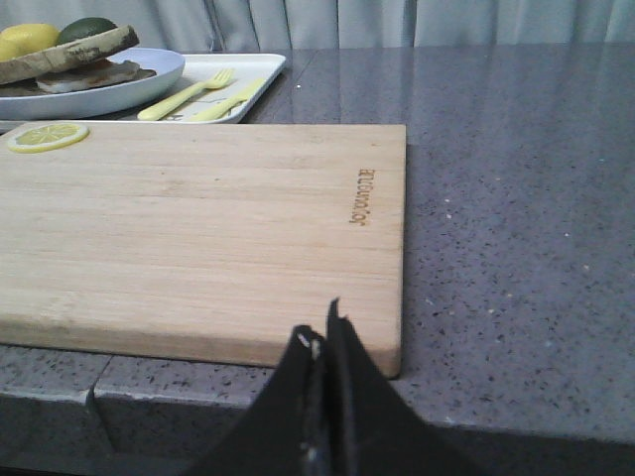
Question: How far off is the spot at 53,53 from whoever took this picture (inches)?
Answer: The distance between the lens and the spot at 53,53 is 17.3 in.

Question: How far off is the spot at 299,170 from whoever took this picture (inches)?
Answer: The distance between the lens and the spot at 299,170 is 12.6 in.

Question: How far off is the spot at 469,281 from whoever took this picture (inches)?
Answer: The distance between the lens and the spot at 469,281 is 9.4 in.

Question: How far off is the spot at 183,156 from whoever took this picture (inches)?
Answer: The distance between the lens and the spot at 183,156 is 13.8 in.

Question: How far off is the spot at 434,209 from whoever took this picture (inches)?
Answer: The distance between the lens and the spot at 434,209 is 11.8 in.

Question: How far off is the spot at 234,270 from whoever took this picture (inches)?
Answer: The distance between the lens and the spot at 234,270 is 9.0 in.

